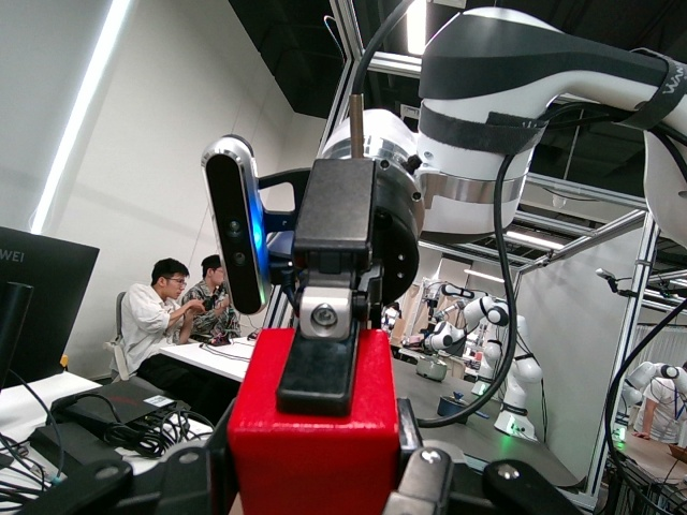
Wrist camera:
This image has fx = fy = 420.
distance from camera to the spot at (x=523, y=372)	226.0 centimeters
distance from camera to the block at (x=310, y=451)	11.3 centimeters
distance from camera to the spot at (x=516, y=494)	9.8 centimeters
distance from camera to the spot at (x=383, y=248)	22.9 centimeters
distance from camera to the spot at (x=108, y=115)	256.9 centimeters
